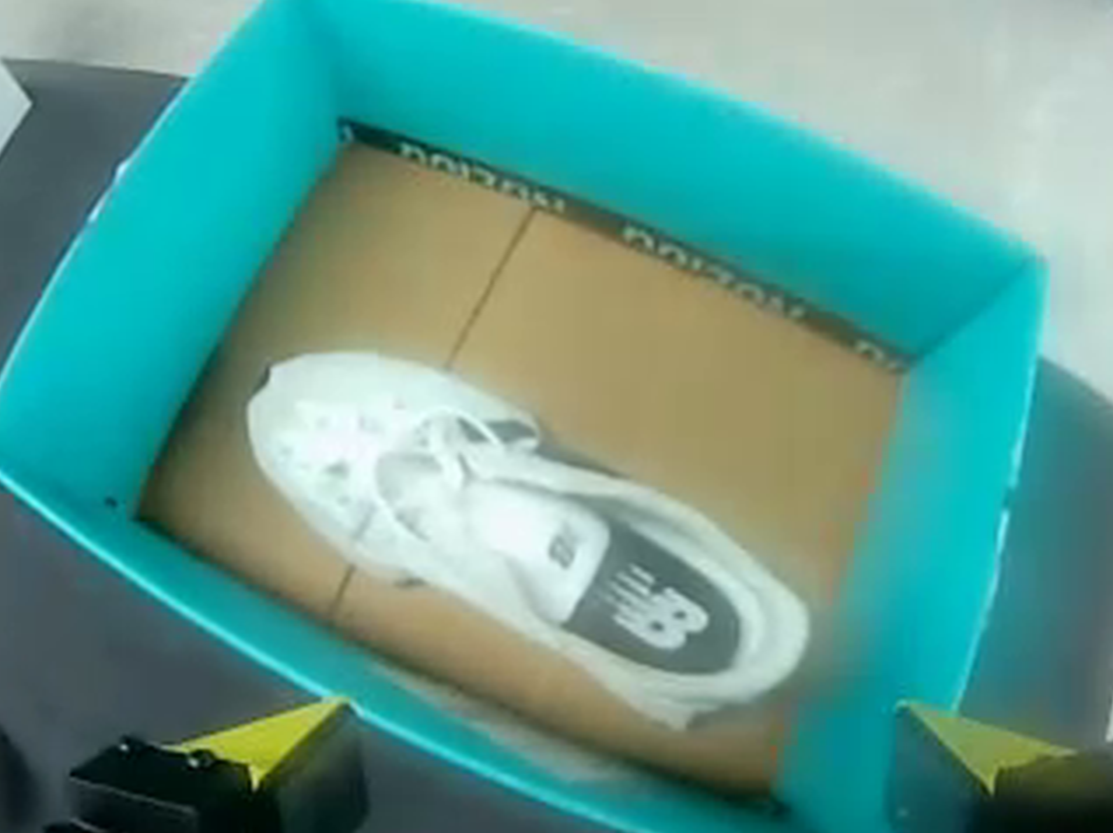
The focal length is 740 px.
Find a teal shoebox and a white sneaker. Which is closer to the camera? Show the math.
Teal shoebox: pixel (785, 211), depth ≈ 35.2 cm
White sneaker: pixel (414, 470), depth ≈ 30.9 cm
Depths: 30.9 < 35.2
Closer: white sneaker
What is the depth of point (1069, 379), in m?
0.461
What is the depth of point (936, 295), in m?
0.361
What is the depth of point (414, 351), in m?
0.408
